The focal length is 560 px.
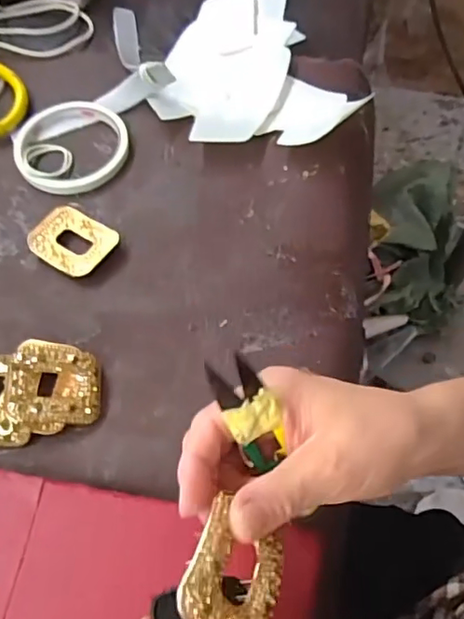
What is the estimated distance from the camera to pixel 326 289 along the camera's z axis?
38.5 centimetres

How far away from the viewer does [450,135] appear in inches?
55.76

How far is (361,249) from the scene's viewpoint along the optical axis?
0.417 m

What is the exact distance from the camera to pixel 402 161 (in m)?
1.406

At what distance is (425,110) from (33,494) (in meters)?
1.424

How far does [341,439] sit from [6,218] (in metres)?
0.314

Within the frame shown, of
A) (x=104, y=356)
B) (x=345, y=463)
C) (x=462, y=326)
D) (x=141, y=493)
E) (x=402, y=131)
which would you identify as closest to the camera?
(x=345, y=463)

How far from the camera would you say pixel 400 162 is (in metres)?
1.405

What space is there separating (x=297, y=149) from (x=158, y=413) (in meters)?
0.227

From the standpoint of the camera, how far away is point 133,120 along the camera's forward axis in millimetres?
474

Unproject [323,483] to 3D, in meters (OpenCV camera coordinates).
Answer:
(0.038, 0.073, 0.233)

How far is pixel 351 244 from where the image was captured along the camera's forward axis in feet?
1.353

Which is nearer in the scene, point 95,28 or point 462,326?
point 95,28

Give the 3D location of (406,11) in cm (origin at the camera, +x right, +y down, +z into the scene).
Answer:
(41.7, -71.0, 139.7)

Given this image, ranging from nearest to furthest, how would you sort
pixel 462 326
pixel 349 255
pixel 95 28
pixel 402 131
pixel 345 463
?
pixel 345 463 → pixel 349 255 → pixel 95 28 → pixel 462 326 → pixel 402 131

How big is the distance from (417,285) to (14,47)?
2.332ft

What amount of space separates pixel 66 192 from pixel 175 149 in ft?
0.305

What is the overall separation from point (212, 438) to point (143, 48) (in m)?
0.418

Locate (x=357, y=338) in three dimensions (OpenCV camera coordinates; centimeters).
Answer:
(8.5, 2.1, 38.7)

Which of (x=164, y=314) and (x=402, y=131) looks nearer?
(x=164, y=314)

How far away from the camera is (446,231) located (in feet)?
3.444

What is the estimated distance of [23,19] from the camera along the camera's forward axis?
21.93 inches

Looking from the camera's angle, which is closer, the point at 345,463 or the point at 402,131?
the point at 345,463
